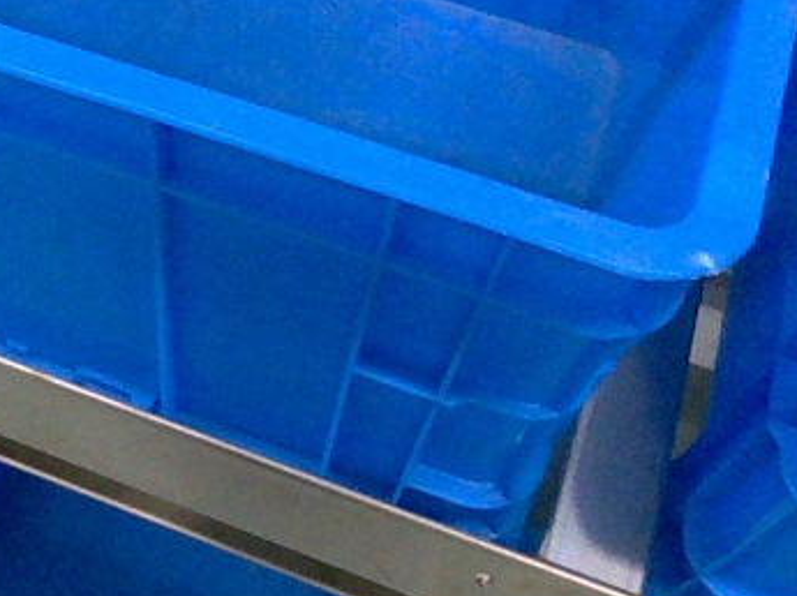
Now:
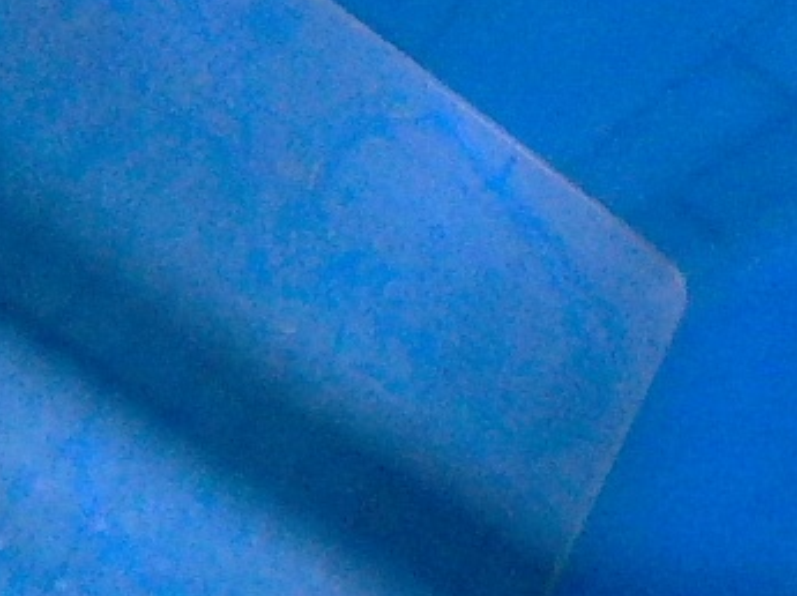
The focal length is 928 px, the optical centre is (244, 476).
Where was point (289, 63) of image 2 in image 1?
[320, 2]
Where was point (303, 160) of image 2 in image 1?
[341, 44]
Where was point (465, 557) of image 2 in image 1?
hidden
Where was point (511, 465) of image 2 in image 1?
[524, 165]
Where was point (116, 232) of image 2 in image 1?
[239, 95]
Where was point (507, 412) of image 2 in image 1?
[512, 139]
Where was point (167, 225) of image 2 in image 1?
[268, 87]
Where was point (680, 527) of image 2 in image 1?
[627, 116]
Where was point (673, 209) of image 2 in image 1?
[581, 6]
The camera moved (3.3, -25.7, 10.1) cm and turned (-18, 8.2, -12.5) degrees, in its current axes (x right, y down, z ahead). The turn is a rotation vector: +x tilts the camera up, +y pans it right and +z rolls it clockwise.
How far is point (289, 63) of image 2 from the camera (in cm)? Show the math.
Match in image 1: (320, 2)
Lens distortion: small
Without the rotation = (320, 2) rotated by (18, -8.2, 12.5) degrees = (351, -420)
Disparity in y = -420 - 63 = -483 px
Pixels from centre = -420 - 476 = -896 px
Depth = (focal length * move down - pixels from centre * move ahead) / disparity = (928 * (-25.7) - (-896) * 10.1) / (-483) = (-23849.6 - (-9049.6)) / (-483) = -14800 / (-483) = 30.6 cm
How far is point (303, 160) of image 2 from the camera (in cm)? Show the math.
Match in image 1: (341, 44)
Lens distortion: small
Without the rotation = (341, 44) rotated by (18, -8.2, 12.5) degrees = (362, -349)
Disparity in y = -349 - 160 = -509 px
Pixels from centre = -349 - 476 = -825 px
Depth = (focal length * move down - pixels from centre * move ahead) / disparity = (928 * (-25.7) - (-825) * 10.1) / (-509) = (-23849.6 - (-8332.5)) / (-509) = -15517.1 / (-509) = 30.5 cm
